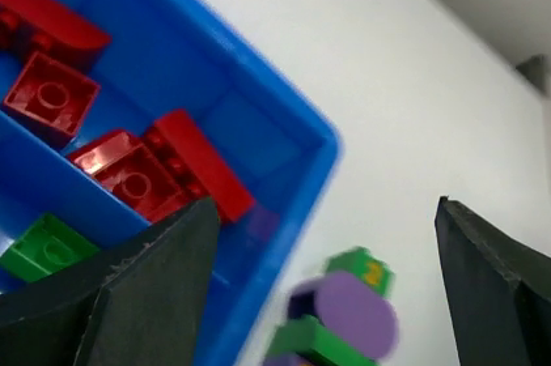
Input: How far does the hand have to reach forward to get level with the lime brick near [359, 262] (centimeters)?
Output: 6.6 centimeters along the approach axis.
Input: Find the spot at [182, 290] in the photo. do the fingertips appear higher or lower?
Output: In the photo, the fingertips appear higher than the spot at [182, 290].
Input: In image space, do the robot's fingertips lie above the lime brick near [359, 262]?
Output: Yes.
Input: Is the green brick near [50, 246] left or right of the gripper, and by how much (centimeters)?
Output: Approximately 11.9 centimeters left.
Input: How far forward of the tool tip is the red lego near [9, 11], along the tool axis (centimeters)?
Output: About 11.1 centimeters.
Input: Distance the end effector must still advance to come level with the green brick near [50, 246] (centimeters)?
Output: Close to 2.6 centimeters.
